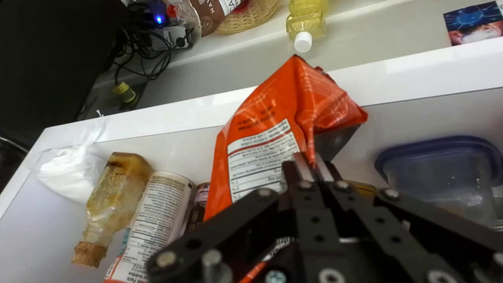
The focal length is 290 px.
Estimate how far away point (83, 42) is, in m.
0.498
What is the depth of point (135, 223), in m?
0.321
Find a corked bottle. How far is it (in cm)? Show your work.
Position in the image: (114, 196)
Edges: (88, 200), (130, 221)
Size in the image = √((130 − 88)² + (221 − 200)²) = 47 px
Physical size ≈ 4.9 cm
Distance from the camera = focal length × physical size ÷ size in the image = 290 × 4.9 ÷ 47 = 30.2 cm
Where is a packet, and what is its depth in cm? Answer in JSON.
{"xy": [243, 129], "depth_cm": 18.4}
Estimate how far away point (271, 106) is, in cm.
17.7
